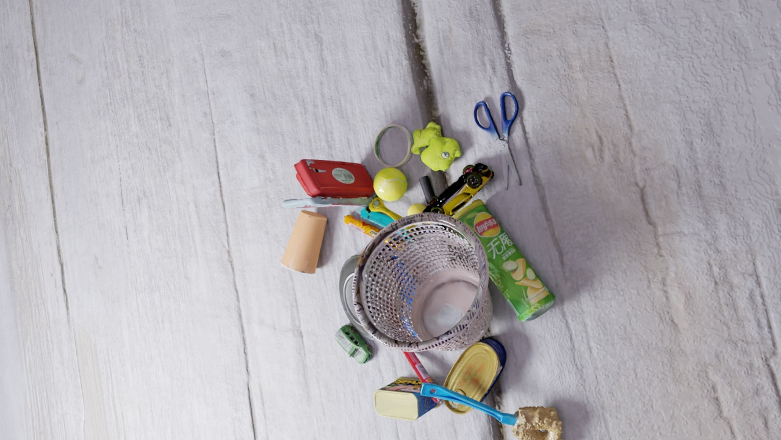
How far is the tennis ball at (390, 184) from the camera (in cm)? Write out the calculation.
Edges: (373, 184), (407, 184)
Physical size parallel to the image plane: about 6.7 cm
Apparent size = 407 - 373 = 34 px
Focal length: about 560 px
Distance from the camera = focal length * physical size / apparent size = 560 * 6.7 / 34 = 110.4 cm
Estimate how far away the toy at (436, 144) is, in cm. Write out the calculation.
Edges: (415, 130), (452, 163)
Physical size parallel to the image plane: about 9.4 cm
Apparent size = sqrt((452 - 415)^2 + (163 - 130)^2) = 50 px
Distance from the camera = focal length * physical size / apparent size = 560 * 9.4 / 50 = 105.3 cm
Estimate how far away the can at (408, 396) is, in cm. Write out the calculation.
Edges: (374, 401), (437, 401)
Physical size parallel to the image plane: about 12.1 cm
Apparent size = 437 - 374 = 63 px
Distance from the camera = focal length * physical size / apparent size = 560 * 12.1 / 63 = 107.6 cm
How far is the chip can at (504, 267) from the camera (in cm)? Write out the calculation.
Edges: (462, 208), (541, 314)
Physical size parallel to the image plane: about 22.7 cm
Apparent size = sqrt((541 - 462)^2 + (314 - 208)^2) = 132 px
Distance from the camera = focal length * physical size / apparent size = 560 * 22.7 / 132 = 96.3 cm
